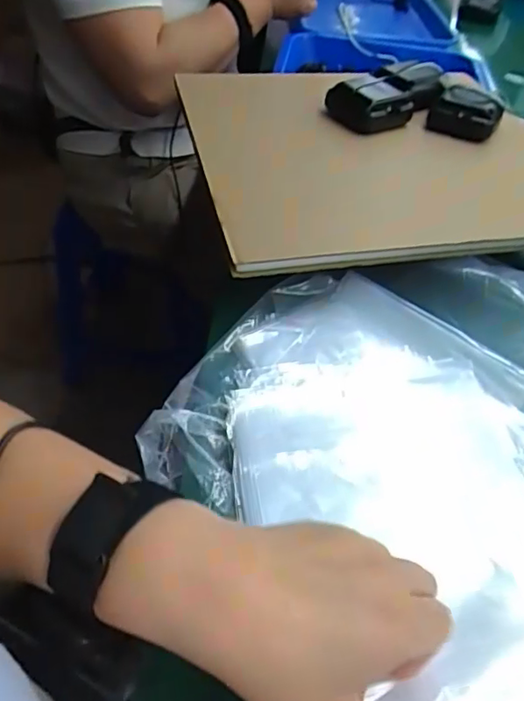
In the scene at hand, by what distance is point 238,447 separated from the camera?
340 millimetres

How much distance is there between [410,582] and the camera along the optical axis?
0.800 feet

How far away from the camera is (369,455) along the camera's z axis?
341 mm

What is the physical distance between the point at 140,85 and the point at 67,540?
68.9 cm

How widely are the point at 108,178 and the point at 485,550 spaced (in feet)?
2.654

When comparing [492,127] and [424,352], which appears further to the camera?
[492,127]

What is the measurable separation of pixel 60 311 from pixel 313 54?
2.905 ft

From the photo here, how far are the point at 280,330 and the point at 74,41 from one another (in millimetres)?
555

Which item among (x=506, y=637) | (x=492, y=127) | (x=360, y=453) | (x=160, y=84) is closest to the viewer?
(x=506, y=637)

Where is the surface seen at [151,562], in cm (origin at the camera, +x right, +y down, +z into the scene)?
(-4.4, 8.4, 21.7)

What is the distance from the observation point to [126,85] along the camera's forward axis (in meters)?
0.755

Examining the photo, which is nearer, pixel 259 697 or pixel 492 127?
pixel 259 697

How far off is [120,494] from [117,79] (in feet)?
2.257

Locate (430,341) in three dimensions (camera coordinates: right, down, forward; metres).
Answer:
(0.127, -0.007, 0.417)

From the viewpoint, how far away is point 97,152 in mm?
906

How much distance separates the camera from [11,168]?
1439 mm

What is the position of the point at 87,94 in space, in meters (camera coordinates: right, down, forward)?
(-0.254, -0.371, 0.808)

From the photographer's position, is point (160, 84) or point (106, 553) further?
point (160, 84)

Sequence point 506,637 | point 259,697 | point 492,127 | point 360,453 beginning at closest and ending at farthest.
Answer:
point 259,697 → point 506,637 → point 360,453 → point 492,127

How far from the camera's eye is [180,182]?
0.951 meters

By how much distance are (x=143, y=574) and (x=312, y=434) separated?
0.510 feet

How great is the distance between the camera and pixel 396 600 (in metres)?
0.224

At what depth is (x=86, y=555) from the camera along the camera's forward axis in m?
0.219
